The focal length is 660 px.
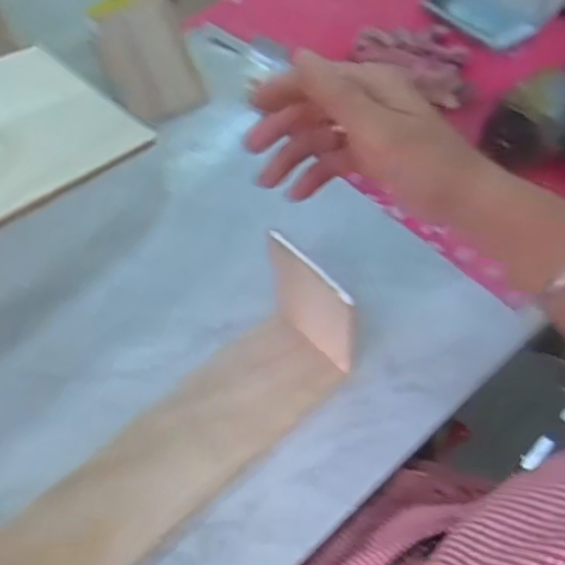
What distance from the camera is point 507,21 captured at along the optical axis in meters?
0.762

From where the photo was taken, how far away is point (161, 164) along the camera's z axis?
0.658m

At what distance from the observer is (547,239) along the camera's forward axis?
0.396m

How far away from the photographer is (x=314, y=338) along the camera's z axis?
1.826ft

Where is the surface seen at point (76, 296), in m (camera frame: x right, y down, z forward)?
(-0.188, 0.013, 0.602)

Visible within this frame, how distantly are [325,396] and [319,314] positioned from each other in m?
0.070

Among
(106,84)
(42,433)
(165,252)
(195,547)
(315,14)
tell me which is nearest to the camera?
(195,547)

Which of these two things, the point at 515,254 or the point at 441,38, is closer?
the point at 515,254

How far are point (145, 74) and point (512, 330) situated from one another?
1.487ft

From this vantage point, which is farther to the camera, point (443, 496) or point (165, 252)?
point (165, 252)

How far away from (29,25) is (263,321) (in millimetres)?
561

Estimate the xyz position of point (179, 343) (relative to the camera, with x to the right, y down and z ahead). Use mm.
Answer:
(-89, 53, 576)

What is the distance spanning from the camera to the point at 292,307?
571 millimetres

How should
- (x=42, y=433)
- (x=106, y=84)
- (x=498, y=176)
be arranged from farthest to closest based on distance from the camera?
(x=106, y=84)
(x=42, y=433)
(x=498, y=176)

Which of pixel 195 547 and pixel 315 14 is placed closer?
pixel 195 547

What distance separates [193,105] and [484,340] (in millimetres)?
395

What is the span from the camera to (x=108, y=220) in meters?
0.636

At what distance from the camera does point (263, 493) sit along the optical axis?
0.501 meters

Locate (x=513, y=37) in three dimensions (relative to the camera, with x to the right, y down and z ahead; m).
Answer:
(0.265, -0.281, 0.757)

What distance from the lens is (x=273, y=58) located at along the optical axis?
77.3 cm

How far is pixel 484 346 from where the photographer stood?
0.557 metres

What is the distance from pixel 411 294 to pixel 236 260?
6.35 inches

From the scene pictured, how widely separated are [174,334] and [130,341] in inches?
1.53
